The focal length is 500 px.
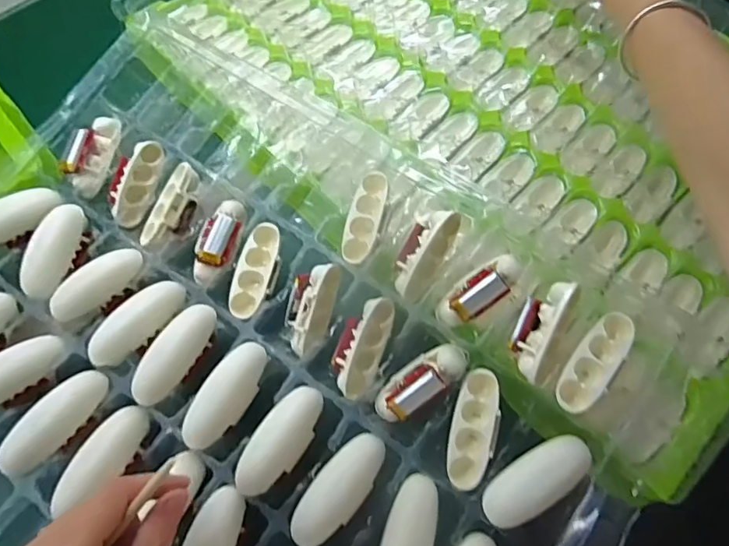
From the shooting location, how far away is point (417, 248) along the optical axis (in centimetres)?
31.9

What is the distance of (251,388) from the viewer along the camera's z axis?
32.4 cm

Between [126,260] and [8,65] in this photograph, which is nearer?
[126,260]

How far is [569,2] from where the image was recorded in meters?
0.46

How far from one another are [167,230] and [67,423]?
5.25 inches

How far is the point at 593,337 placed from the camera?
281 millimetres

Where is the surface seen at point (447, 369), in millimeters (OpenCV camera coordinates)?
(52, 59, 308)

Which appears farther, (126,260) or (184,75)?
(184,75)

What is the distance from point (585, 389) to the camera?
0.907ft

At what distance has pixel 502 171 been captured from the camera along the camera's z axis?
396 mm

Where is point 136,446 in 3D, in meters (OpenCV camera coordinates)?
(-0.137, 0.105, 0.327)

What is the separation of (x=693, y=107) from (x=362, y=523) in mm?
313

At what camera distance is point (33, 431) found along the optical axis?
1.040 ft

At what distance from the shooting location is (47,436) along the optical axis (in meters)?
0.32

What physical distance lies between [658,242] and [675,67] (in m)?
0.13

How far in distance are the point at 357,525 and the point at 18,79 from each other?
56.9 centimetres

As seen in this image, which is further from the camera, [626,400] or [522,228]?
[522,228]

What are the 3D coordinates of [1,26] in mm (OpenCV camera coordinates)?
(-365, -251, 534)

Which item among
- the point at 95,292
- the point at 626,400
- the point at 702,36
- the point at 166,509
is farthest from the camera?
the point at 95,292

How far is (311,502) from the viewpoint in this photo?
290mm

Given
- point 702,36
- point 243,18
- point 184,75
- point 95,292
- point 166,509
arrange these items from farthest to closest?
point 243,18 > point 184,75 > point 95,292 > point 702,36 > point 166,509

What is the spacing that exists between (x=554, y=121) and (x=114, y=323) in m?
0.37

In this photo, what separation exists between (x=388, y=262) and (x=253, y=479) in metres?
0.15
